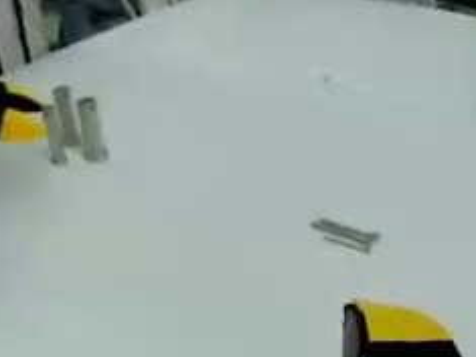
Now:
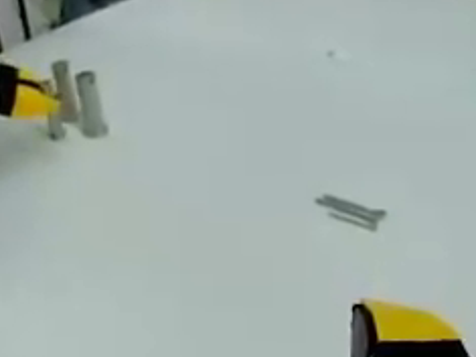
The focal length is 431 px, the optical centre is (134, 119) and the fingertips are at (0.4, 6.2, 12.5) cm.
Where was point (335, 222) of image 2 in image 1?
[330, 245]
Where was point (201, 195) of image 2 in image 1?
[199, 219]
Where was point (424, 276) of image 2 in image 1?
[420, 292]
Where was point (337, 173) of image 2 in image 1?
[332, 196]
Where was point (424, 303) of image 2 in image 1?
[416, 304]
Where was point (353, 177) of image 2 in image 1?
[348, 200]
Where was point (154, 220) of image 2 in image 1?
[153, 243]
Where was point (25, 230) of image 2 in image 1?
[26, 251]
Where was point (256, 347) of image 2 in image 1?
out of view
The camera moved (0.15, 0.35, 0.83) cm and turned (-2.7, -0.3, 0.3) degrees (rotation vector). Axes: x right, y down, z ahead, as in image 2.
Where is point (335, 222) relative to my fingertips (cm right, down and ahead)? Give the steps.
Same point in image 1: (330, 245)
Lens distortion: too large to triangulate
Estimated depth ≈ 28.5 cm
Right of the camera ≈ 14.6 cm
Down from the camera ≈ 7.6 cm
Offset = (right, down, depth) - fingertips = (14.6, 7.6, 28.5) - (0.4, 6.2, 12.5) = (14.2, 1.4, 16.0) cm
Between the fingers? no
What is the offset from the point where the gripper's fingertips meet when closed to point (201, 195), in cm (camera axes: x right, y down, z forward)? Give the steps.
Same point in image 1: (199, 219)
Lens distortion: small
Without the rotation = (199, 219) rotated by (2.7, 0.3, -0.3) degrees = (201, 198)
Shift in y = 198 - 195 = 3 px, too small to triangulate
Estimated depth ≈ 33.6 cm
Right of the camera ≈ 5.3 cm
Down from the camera ≈ 6.1 cm
Offset = (right, down, depth) - fingertips = (5.3, 6.1, 33.6) - (0.4, 6.2, 12.5) = (4.9, -0.1, 21.1) cm
Between the fingers? no
